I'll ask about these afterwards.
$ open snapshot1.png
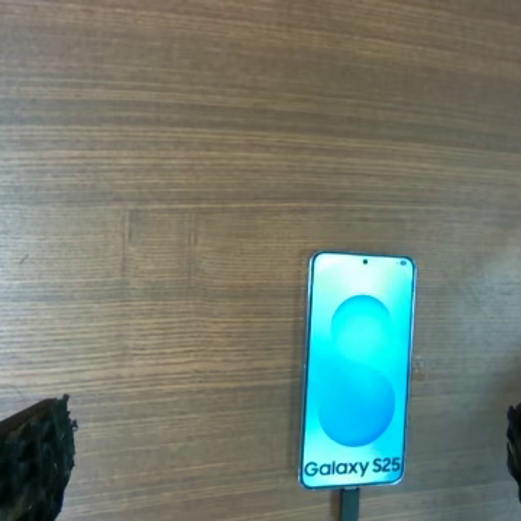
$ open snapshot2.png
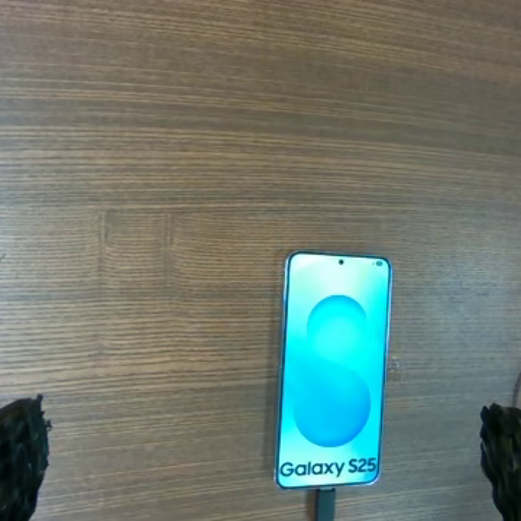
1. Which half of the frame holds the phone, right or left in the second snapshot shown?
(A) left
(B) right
B
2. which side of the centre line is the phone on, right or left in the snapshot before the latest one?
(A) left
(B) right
B
